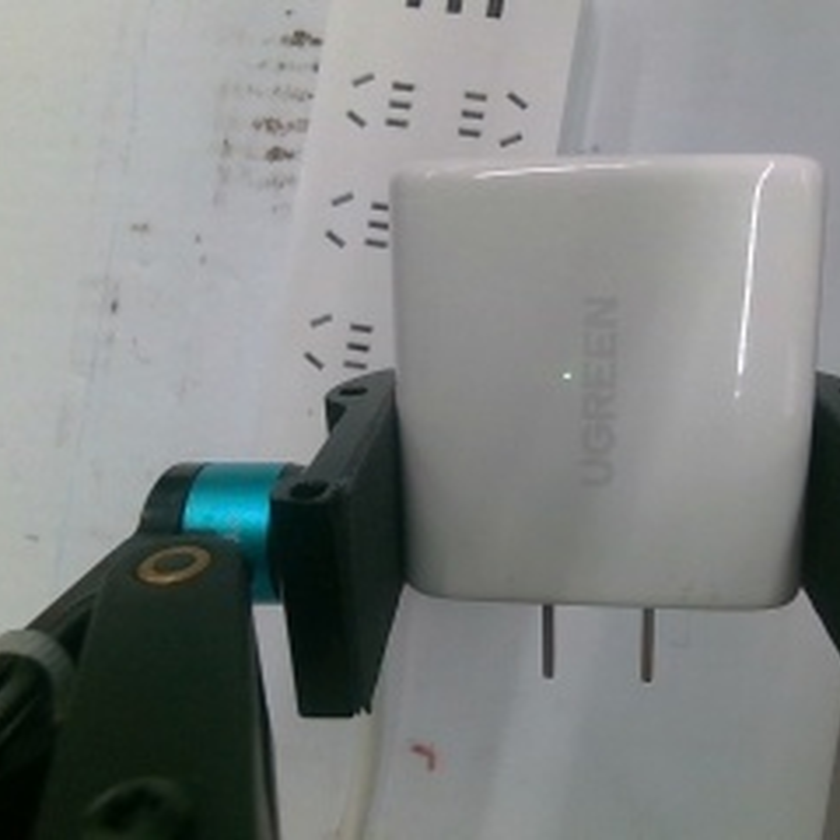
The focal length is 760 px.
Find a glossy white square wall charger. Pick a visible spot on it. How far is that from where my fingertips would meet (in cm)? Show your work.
Where the fingertips would meet: pixel (593, 470), depth ≈ 11.4 cm
Glossy white square wall charger: pixel (607, 274), depth ≈ 8.5 cm
Forward = object depth - fingertip depth = 8.5 - 11.4 = -2.9 cm
Right of the fingertips ≈ -0.1 cm
Down from the fingertips ≈ -2.4 cm
Total distance = √(forward² + right² + down²) = √((-2.9)² + (-0.1)² + (-2.4)²) = 3.8 cm
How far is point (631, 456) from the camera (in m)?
0.088
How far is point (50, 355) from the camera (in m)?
0.291
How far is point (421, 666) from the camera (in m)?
0.279
